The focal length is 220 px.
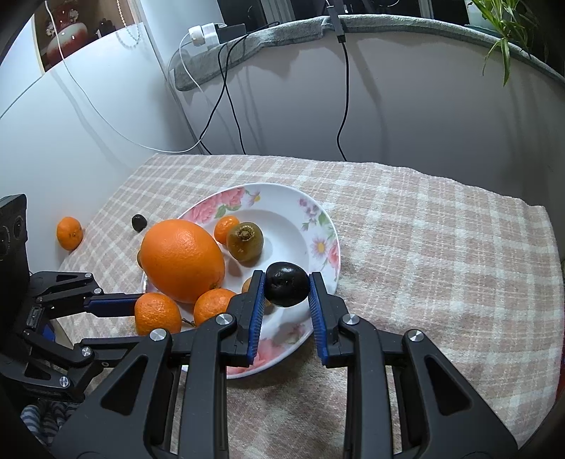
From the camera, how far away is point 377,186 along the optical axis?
22.3 cm

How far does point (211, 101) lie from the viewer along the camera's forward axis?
0.470 metres

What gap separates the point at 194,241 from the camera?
0.148 metres

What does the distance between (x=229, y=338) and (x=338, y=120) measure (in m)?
0.402

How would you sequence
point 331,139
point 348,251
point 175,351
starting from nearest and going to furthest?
point 175,351 → point 348,251 → point 331,139

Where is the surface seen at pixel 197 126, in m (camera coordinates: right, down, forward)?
(-0.259, -0.287, 0.567)

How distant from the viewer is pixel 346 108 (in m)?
0.333

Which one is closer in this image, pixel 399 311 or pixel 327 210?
pixel 399 311

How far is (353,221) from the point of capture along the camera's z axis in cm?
20.0

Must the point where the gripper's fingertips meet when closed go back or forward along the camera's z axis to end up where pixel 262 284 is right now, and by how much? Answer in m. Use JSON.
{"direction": "back", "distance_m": 0.022}

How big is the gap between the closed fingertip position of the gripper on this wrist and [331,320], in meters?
0.054

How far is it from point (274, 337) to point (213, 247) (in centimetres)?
7.9

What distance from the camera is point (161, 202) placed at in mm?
311

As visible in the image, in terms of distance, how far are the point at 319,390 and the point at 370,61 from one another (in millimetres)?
409

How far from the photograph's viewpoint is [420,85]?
241 millimetres

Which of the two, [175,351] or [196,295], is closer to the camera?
[175,351]

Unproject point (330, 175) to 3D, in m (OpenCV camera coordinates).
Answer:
(0.055, -0.057, 0.252)

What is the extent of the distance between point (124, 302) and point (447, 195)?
31.8 cm

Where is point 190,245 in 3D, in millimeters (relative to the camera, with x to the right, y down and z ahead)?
(-67, 16, 145)

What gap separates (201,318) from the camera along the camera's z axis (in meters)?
0.125

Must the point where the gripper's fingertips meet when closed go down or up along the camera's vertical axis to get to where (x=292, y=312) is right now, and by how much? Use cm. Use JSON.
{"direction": "down", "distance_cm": 2.3}

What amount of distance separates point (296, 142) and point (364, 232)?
1.096 ft

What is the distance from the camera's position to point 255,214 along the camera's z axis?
211 millimetres

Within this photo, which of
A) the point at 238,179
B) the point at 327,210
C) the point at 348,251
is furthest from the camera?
the point at 238,179

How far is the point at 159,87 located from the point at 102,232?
42.1 centimetres

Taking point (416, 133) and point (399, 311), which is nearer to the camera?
point (399, 311)

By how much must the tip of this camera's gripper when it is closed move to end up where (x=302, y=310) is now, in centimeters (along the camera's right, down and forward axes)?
(1.1, 1.9, 0.1)
